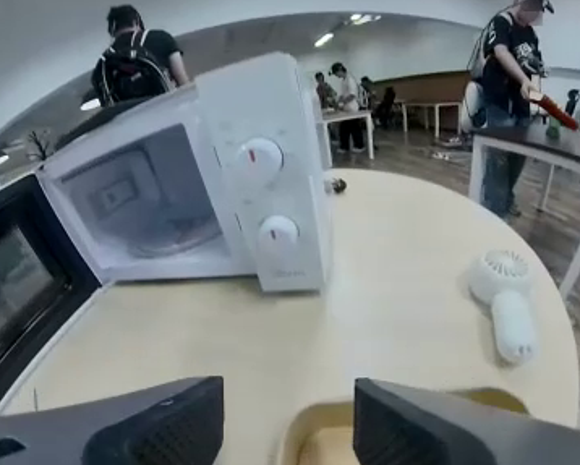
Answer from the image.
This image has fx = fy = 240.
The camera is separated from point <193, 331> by 29.4 cm.
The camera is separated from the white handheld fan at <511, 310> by 18.4 cm.
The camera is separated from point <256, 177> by 21.1 cm.
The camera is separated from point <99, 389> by 22.5 cm.
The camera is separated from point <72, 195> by 34.5 cm.
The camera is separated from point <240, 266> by 31.9 cm.
